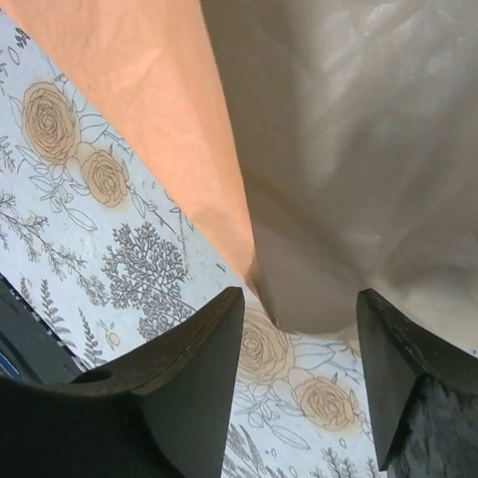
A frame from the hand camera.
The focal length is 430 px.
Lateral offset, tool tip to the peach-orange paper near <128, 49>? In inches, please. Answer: Left by 2.8 inches
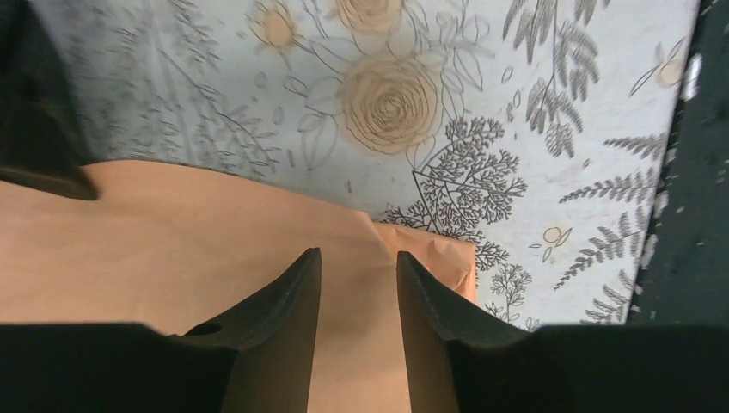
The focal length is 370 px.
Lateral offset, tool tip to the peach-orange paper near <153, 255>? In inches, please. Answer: Left by 4.1 inches
